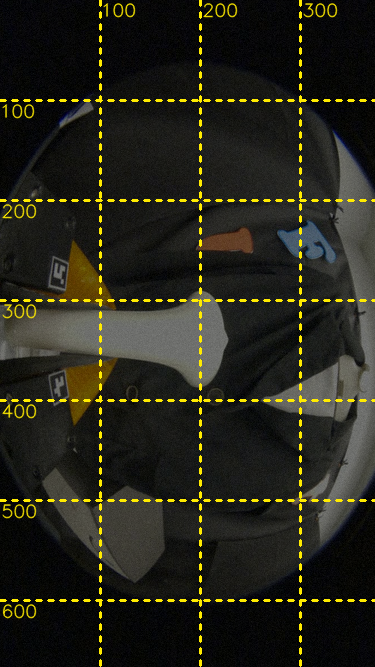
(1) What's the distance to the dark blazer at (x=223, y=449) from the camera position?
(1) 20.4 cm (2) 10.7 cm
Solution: (1) 20.4 cm
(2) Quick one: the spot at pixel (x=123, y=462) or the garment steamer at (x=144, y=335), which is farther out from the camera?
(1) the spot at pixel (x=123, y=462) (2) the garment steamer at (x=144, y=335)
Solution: (1) the spot at pixel (x=123, y=462)
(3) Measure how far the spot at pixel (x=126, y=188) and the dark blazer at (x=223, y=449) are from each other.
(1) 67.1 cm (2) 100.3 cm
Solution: (2) 100.3 cm
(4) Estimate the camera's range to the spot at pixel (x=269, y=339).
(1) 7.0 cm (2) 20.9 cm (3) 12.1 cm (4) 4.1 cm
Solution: (2) 20.9 cm
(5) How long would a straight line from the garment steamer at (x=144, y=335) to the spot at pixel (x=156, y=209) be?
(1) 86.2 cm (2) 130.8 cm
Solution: (1) 86.2 cm
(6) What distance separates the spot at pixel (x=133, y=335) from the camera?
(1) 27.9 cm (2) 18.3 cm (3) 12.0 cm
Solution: (3) 12.0 cm
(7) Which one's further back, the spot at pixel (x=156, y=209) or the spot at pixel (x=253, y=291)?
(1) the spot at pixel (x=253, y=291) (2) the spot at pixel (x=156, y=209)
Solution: (2) the spot at pixel (x=156, y=209)
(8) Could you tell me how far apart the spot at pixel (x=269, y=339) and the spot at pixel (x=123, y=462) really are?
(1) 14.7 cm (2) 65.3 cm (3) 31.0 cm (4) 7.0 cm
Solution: (3) 31.0 cm
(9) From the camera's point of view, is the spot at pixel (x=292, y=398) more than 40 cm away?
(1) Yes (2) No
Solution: (2) No
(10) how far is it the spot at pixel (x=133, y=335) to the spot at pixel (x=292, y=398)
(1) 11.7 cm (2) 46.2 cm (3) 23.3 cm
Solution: (3) 23.3 cm
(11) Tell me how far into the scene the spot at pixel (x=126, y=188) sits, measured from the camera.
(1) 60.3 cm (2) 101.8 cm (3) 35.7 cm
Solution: (1) 60.3 cm
